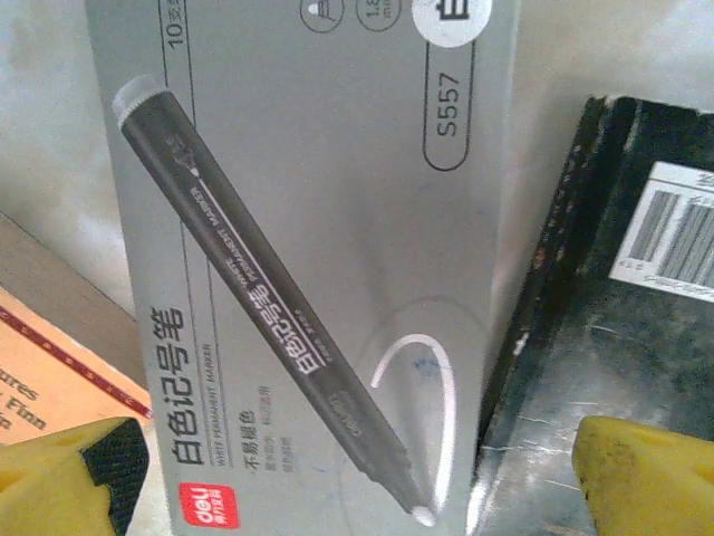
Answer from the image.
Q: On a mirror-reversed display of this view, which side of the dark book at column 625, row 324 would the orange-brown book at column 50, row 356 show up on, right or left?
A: Right
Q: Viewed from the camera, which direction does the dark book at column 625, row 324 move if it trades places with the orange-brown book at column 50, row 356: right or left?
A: Left
